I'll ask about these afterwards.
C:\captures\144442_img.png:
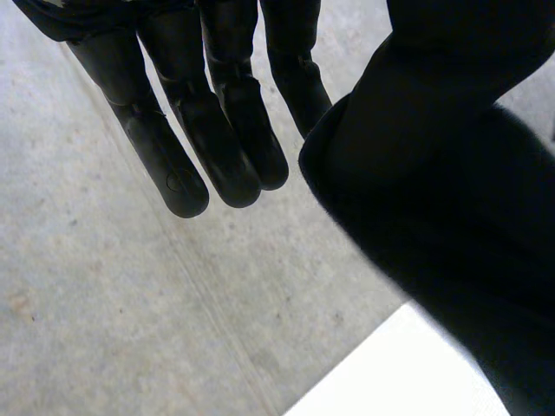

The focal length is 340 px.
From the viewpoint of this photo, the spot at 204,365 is twenty-four inches away.
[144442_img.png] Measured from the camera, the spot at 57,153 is twenty-three inches away.
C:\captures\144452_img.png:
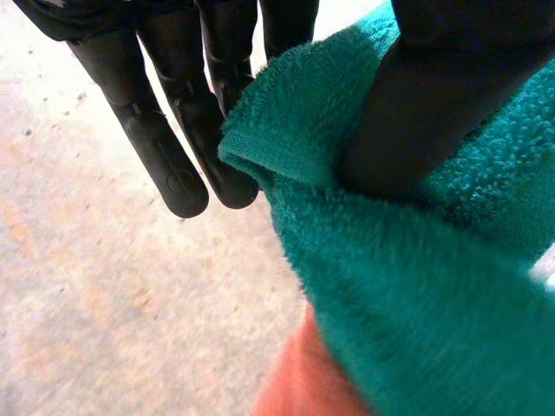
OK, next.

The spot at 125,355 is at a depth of nineteen inches.
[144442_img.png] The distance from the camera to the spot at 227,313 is twenty-five inches.
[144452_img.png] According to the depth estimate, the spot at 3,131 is twenty-one inches from the camera.
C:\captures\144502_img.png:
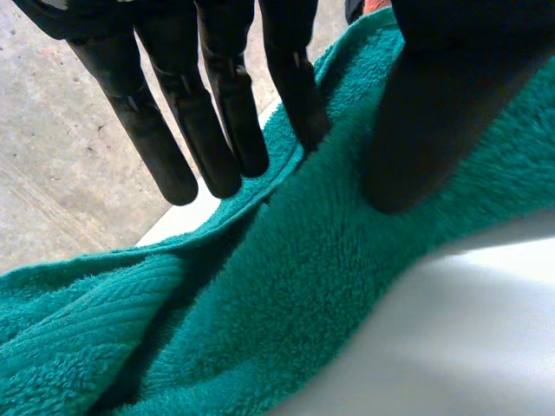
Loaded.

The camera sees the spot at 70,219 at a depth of nineteen inches.
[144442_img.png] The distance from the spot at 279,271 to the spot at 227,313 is five inches.
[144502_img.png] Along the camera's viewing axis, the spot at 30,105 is nineteen inches out.
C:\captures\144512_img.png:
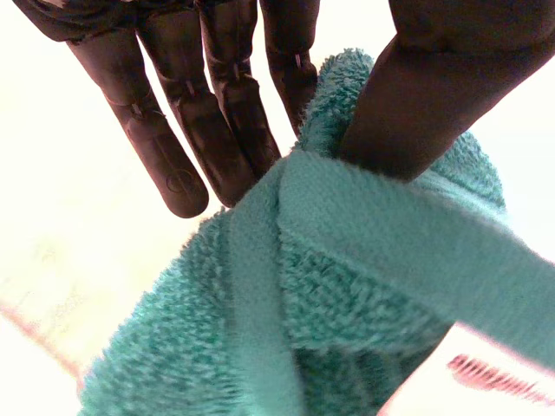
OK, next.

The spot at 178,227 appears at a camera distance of twenty-one inches.
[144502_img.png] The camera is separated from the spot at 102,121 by twenty-one inches.
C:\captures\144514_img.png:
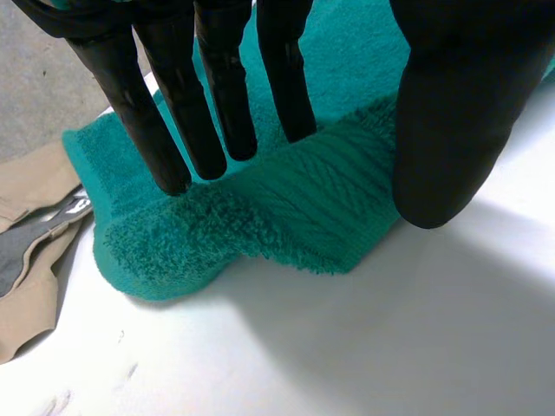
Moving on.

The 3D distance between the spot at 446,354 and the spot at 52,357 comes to seven inches.
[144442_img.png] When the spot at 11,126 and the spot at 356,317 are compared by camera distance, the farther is the spot at 356,317.
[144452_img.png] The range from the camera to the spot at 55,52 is twenty-four inches.
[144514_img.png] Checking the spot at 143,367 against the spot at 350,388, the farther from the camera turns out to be the spot at 143,367.
